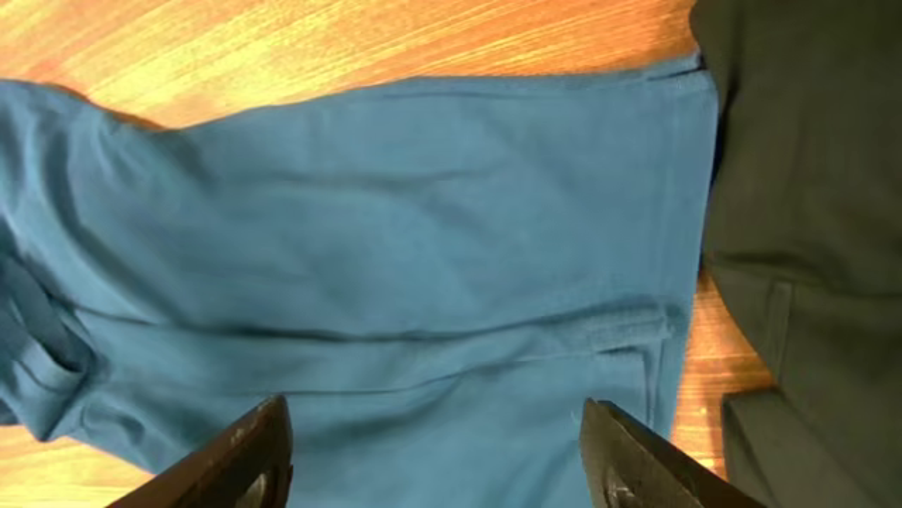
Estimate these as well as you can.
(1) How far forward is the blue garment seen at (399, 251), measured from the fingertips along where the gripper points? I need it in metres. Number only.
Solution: 0.213
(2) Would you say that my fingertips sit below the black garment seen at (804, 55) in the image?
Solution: yes
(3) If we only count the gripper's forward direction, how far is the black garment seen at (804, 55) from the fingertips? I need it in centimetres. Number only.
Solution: 15.4
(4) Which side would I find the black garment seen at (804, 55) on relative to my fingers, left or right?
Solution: right
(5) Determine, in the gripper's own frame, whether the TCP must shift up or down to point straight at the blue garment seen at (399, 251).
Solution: down
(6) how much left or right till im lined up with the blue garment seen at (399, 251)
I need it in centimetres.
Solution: 3.4 left
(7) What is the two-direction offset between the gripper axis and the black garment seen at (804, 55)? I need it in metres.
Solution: 0.162 right, 0.067 up
